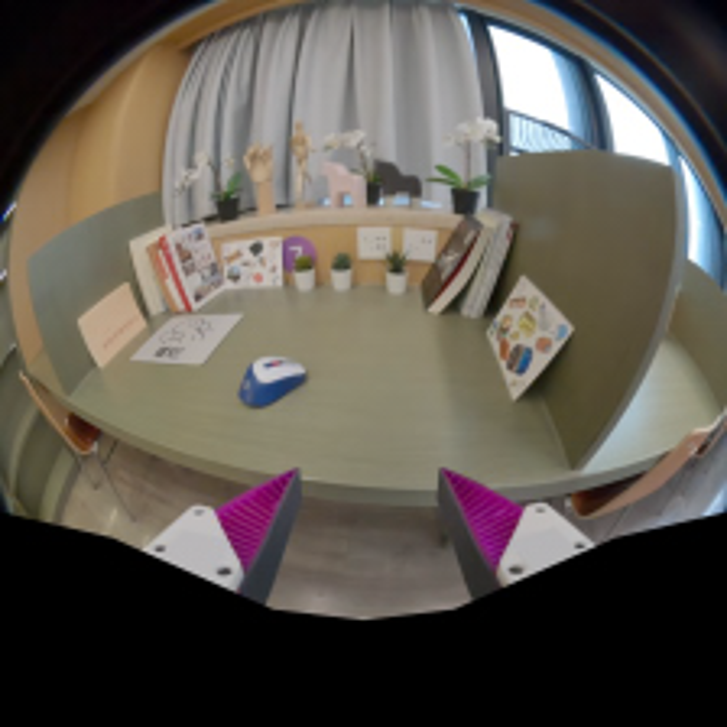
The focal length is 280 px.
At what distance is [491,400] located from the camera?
0.401 metres

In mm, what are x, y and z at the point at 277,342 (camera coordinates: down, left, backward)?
(-40, 171, -545)

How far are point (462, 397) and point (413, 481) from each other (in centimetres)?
16.5

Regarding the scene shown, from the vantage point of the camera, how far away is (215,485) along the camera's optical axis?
110.8 cm

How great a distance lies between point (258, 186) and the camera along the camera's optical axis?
692 millimetres

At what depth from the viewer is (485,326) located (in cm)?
58.7

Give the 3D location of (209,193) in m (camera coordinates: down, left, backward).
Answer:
(-0.668, 0.610, -0.842)

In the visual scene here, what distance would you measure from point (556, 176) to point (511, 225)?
0.190 m

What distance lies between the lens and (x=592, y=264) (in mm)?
251

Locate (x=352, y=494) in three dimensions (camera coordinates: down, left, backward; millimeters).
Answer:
(156, 14, -310)

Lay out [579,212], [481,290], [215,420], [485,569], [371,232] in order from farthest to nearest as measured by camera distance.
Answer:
[371,232] > [481,290] > [215,420] > [579,212] > [485,569]

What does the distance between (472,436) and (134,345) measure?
2.600 ft

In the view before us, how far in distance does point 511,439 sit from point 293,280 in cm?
70.9

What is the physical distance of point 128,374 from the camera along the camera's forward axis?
1.524 feet

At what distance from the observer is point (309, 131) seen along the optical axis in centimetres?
79.4

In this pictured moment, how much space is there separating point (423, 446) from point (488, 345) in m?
0.286

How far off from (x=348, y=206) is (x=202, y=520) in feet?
2.795

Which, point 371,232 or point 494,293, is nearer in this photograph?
point 494,293

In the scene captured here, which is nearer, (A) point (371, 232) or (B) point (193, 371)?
(B) point (193, 371)

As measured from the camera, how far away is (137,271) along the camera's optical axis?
0.612m

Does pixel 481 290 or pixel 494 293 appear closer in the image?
pixel 481 290

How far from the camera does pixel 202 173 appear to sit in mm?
667

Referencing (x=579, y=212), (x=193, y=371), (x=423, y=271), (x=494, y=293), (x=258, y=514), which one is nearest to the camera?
(x=258, y=514)
